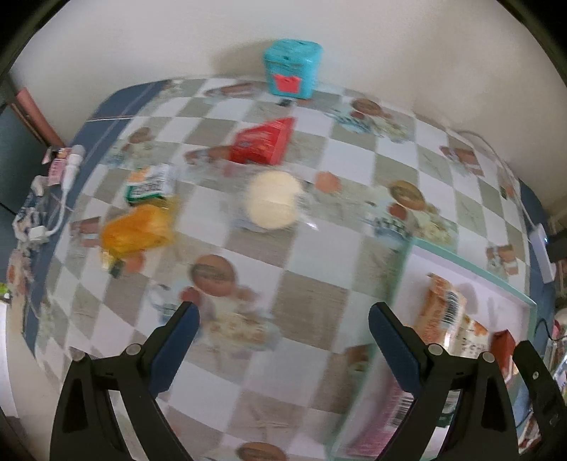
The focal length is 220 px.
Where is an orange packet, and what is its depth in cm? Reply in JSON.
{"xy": [136, 231], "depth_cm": 18.3}
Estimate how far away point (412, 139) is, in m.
0.27
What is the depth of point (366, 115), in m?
0.29
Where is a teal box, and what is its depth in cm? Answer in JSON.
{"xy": [292, 67], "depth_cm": 23.7}
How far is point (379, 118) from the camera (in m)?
0.28
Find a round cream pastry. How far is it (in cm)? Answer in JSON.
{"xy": [273, 203], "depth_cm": 19.2}
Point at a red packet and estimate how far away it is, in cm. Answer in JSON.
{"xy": [264, 142], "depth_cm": 20.3}
